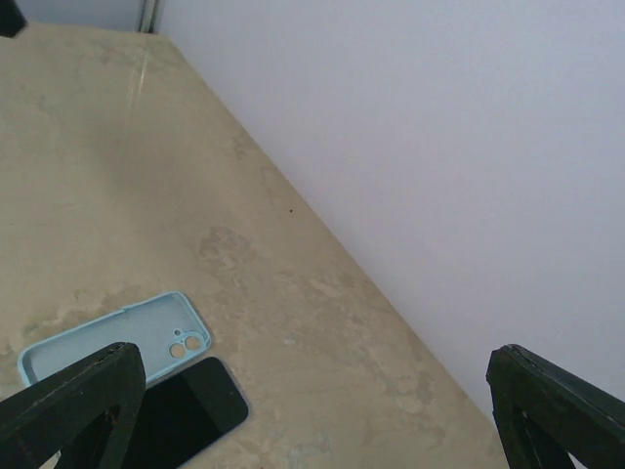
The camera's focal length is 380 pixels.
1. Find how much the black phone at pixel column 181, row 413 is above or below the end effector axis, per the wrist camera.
down 22.2 centimeters
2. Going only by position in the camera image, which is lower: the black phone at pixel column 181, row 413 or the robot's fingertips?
the black phone at pixel column 181, row 413
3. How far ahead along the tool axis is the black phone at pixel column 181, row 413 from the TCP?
16.1 centimeters
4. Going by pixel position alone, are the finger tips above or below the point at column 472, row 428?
above
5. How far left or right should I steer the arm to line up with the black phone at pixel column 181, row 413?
left 12.0 centimeters
